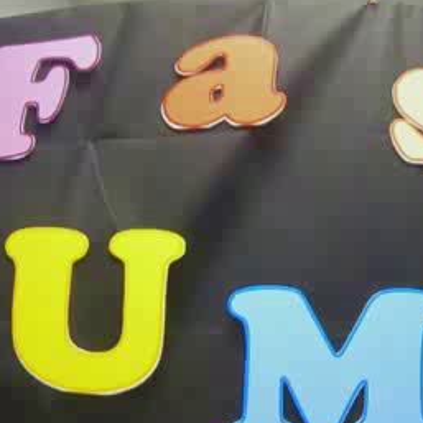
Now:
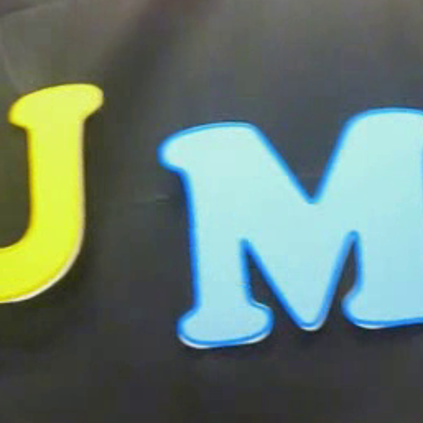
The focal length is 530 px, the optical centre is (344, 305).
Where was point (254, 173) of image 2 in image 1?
[297, 329]
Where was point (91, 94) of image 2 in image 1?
[176, 243]
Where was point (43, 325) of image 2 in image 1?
[115, 408]
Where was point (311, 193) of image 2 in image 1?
[337, 348]
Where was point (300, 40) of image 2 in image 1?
[345, 219]
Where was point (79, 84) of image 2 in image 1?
[167, 232]
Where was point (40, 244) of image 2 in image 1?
[126, 355]
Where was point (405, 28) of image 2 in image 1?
out of view
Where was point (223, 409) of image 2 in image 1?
out of view
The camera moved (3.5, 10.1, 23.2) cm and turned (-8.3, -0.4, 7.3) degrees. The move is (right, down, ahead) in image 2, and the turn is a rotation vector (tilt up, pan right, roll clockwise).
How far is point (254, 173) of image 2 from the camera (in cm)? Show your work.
In image 1: (297, 329)
Lens distortion: too large to triangulate
Depth ≈ 59.1 cm
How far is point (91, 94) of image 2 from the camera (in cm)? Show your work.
In image 1: (176, 243)
Lens distortion: too large to triangulate
Depth ≈ 56.8 cm
